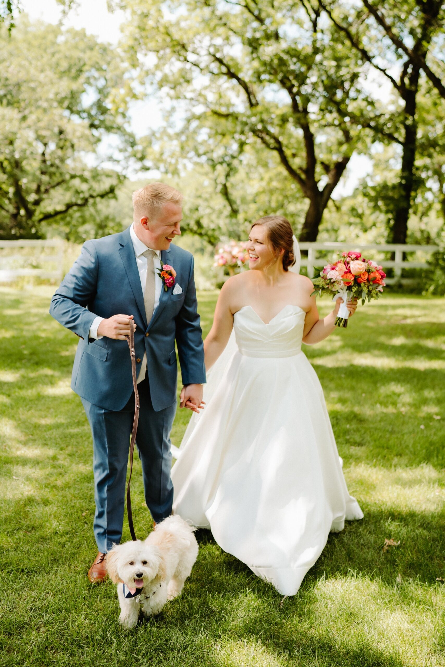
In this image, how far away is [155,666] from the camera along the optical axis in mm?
2547

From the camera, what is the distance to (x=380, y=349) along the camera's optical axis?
9.00 m

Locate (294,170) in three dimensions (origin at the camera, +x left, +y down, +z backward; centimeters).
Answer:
(-277, -629, -1998)

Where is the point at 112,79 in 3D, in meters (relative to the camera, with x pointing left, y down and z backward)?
(5.65, -13.10, -26.72)

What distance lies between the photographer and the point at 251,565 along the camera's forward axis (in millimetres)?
3229

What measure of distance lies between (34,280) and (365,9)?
41.1ft

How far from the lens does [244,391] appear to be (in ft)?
11.8

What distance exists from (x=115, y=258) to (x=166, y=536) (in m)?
1.55

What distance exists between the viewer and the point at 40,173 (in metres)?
26.8

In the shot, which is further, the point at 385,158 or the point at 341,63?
the point at 385,158

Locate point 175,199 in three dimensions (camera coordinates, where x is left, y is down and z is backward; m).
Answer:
(0.25, -0.73, -2.84)

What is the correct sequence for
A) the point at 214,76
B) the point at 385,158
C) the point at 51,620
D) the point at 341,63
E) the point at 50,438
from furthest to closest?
1. the point at 385,158
2. the point at 214,76
3. the point at 341,63
4. the point at 50,438
5. the point at 51,620

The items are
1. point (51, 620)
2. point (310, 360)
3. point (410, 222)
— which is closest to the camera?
point (51, 620)

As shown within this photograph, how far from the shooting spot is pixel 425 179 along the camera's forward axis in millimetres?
19625

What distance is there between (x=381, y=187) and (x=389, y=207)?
2.85ft

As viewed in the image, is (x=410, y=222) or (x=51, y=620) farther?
(x=410, y=222)

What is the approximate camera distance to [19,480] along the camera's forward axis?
4344 millimetres

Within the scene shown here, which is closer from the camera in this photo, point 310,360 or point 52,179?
point 310,360

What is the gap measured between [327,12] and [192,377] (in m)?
14.0

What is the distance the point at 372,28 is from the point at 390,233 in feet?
23.5

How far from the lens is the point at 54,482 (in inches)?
171

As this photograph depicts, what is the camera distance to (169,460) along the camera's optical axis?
3381 mm

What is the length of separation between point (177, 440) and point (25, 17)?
93.9 feet
